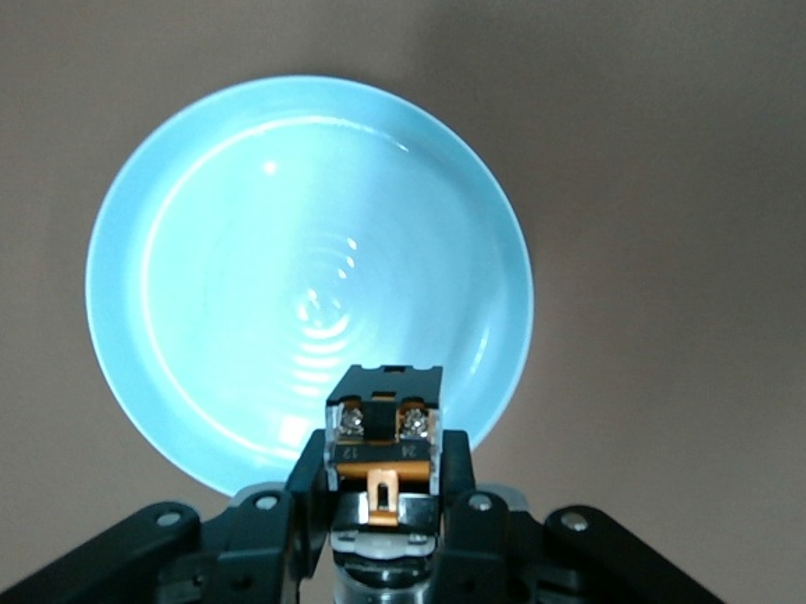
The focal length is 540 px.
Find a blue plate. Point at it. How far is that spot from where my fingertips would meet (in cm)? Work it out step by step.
Where the fingertips would meet: at (387, 479), depth ≈ 16.4 cm
Blue plate: at (300, 230), depth ≈ 23.4 cm
Ahead = object depth − fingertip depth = 23.4 − 16.4 = 7.0 cm
Right of the fingertips ≈ -4.2 cm
Down from the fingertips ≈ -8.1 cm
Distance = √(ahead² + right² + down²) = √(7.0² + (-4.2)² + (-8.1)²) = 11.5 cm
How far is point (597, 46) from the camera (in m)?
0.229
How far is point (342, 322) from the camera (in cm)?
24.1
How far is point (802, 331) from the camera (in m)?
0.252
